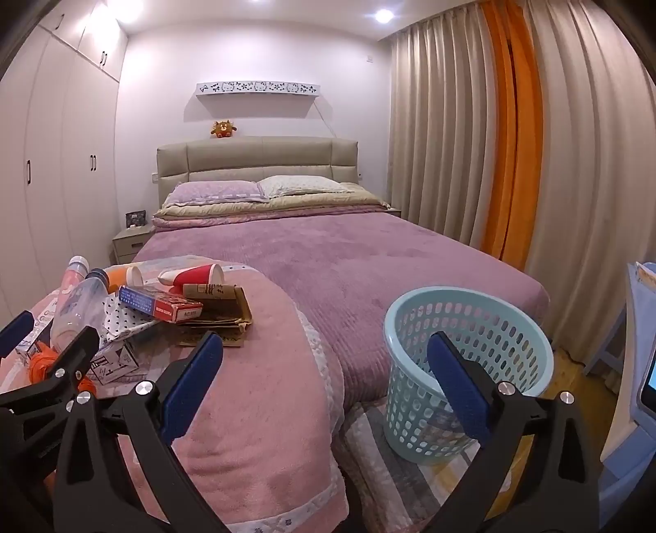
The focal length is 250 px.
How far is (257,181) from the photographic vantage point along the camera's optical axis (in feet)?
6.24

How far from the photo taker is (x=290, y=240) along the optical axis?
3.984ft

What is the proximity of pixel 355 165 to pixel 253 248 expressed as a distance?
1.71 m

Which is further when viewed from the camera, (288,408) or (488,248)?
(488,248)

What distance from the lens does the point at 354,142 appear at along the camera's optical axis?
2.30 meters

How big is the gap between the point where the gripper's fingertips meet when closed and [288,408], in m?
0.11

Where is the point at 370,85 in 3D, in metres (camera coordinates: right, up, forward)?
(0.457, 1.983, 2.221)

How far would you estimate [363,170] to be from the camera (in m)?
2.58

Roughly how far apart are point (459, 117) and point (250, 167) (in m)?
1.80

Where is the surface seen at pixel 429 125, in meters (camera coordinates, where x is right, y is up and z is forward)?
(0.897, 1.255, 1.860)

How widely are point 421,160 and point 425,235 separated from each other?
3.750ft

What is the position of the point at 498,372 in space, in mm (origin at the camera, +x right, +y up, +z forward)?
(268, -167, 307)

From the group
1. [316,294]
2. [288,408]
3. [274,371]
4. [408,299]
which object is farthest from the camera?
[316,294]

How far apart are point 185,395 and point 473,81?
7.387 ft

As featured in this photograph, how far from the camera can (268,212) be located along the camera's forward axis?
1.61 m

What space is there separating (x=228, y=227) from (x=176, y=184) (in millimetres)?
865

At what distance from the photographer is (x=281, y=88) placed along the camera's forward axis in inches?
73.87

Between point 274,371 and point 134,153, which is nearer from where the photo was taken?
point 274,371

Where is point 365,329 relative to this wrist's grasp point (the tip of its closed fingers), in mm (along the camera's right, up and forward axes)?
(90, -113, 466)

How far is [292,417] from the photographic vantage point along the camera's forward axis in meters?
0.18

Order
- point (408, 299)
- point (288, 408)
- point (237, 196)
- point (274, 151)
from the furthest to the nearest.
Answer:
1. point (274, 151)
2. point (237, 196)
3. point (408, 299)
4. point (288, 408)

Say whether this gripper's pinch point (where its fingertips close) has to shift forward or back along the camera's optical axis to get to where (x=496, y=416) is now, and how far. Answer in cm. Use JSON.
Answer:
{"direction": "back", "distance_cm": 7.4}

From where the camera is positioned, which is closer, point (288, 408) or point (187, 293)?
point (288, 408)

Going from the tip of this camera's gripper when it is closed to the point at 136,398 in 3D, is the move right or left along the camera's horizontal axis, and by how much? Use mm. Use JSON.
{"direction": "left", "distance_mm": 62}

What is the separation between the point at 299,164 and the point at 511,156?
1.77m

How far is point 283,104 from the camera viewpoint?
2.02m

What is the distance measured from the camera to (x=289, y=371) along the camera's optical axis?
23.3 centimetres
